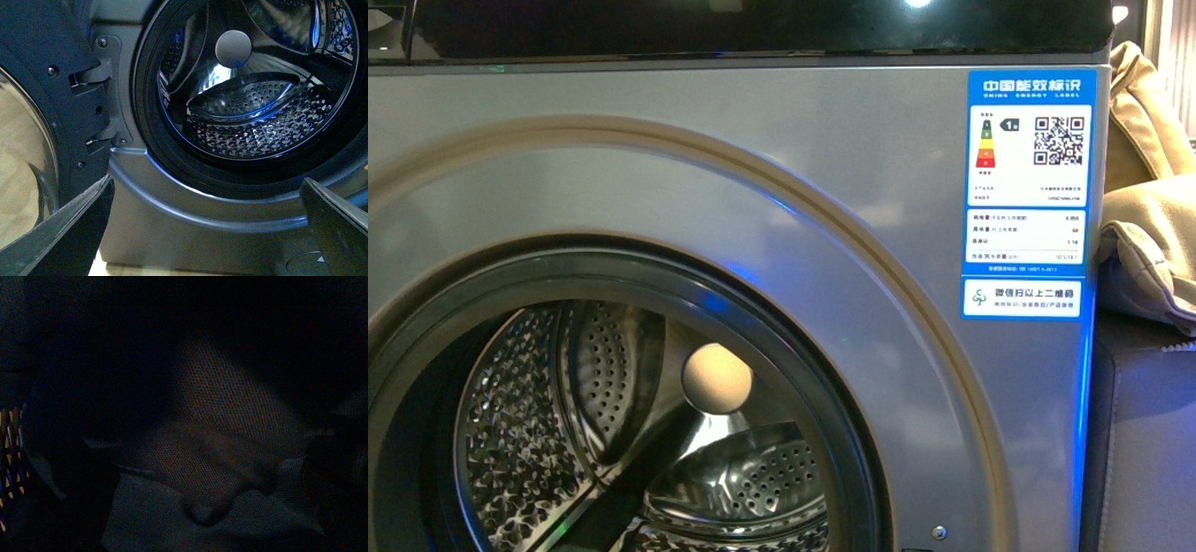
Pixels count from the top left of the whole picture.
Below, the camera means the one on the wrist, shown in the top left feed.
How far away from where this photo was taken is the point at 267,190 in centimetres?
43.7

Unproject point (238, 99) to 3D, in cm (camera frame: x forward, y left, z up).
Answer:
(74.5, -17.5, 13.5)

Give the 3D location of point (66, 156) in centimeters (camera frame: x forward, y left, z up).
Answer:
(27.3, 14.0, -1.8)

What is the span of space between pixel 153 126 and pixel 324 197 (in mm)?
305

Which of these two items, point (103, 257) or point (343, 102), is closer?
point (343, 102)

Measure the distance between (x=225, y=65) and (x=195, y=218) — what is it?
1.692ft

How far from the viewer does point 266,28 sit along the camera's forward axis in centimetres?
68.4

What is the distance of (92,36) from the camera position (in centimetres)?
28.1

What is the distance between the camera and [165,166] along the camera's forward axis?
399mm

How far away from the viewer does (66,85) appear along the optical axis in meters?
0.248

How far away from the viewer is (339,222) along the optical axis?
7.6 centimetres

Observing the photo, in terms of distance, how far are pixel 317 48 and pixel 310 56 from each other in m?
0.036

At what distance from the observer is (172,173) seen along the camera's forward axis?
1.374ft

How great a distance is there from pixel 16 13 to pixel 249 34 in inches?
25.41

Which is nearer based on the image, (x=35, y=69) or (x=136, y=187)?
(x=35, y=69)

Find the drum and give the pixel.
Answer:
(252, 115)

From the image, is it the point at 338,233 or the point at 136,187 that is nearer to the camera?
the point at 338,233

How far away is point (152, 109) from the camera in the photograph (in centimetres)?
35.6
